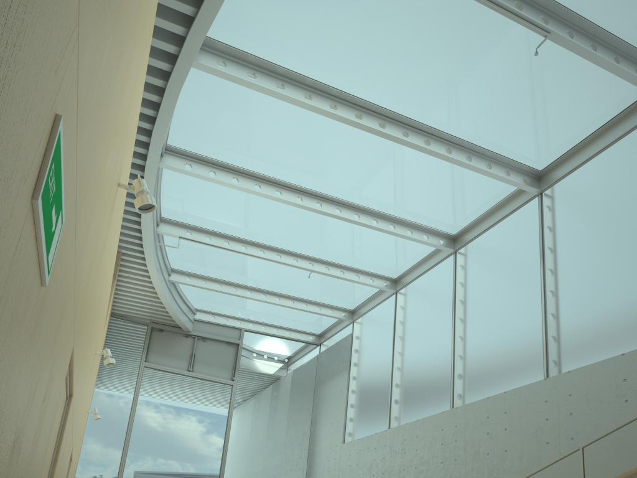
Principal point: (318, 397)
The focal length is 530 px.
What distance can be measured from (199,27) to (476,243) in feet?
16.0

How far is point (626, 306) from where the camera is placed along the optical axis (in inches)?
208

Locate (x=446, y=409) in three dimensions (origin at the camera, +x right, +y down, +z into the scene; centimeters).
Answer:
(186, 17, 768)

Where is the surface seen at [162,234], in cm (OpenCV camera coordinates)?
(-242, -252, 819)

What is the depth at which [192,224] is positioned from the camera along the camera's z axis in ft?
27.1

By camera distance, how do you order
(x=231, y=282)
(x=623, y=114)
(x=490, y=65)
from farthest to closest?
(x=231, y=282), (x=623, y=114), (x=490, y=65)

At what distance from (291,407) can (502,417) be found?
20.7ft

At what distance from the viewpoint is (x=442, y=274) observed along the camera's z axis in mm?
8493

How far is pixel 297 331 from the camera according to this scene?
12.6 meters

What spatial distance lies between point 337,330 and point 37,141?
37.2ft

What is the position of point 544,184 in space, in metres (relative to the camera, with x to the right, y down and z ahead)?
(2.87, -2.69, 6.70)

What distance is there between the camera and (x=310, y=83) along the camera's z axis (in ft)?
18.0

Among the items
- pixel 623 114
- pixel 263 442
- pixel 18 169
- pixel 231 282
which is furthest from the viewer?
pixel 263 442

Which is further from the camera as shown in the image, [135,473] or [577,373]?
[135,473]

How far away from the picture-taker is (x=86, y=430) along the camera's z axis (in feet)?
33.6

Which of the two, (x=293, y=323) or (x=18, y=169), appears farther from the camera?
(x=293, y=323)

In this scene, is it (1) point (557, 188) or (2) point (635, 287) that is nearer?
(2) point (635, 287)

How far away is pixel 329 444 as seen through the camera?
1110 centimetres

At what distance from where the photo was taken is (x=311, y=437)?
39.7 ft

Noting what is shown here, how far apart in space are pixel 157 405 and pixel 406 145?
7192 millimetres

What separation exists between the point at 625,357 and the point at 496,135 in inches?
117

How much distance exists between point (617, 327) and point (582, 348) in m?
0.43

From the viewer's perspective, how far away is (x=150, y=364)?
11.0m
